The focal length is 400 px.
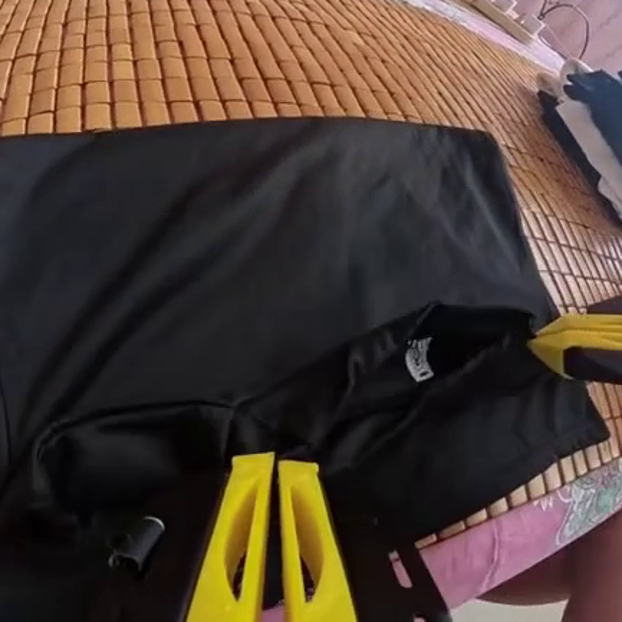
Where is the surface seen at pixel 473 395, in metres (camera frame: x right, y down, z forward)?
(0.138, 0.064, 0.323)

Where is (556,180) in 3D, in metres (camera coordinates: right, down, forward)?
(0.400, -0.246, 0.617)

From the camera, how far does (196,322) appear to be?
0.882 feet

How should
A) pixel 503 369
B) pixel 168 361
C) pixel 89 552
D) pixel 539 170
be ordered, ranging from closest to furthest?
pixel 89 552, pixel 168 361, pixel 503 369, pixel 539 170

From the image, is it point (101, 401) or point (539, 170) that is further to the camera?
point (539, 170)

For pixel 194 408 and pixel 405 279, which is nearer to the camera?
pixel 194 408

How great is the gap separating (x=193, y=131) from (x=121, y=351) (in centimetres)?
22.2

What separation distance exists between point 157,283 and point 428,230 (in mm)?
247

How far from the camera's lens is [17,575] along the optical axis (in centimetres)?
15.7

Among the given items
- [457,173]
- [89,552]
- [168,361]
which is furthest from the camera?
[457,173]

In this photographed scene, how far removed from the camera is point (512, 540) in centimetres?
29.3

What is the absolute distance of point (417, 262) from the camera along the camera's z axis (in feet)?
1.18

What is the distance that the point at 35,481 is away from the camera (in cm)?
17.4

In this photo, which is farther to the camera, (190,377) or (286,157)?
(286,157)

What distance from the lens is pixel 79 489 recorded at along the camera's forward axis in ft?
0.62

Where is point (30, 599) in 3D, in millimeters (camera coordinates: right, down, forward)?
(-165, 151, 153)

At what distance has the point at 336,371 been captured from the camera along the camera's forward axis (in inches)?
11.32

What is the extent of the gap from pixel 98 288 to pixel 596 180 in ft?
2.71

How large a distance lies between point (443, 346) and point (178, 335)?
0.682ft

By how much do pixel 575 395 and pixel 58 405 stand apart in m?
0.46

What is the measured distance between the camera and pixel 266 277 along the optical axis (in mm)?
302

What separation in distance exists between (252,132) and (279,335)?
0.673 feet

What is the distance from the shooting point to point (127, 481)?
0.660 feet
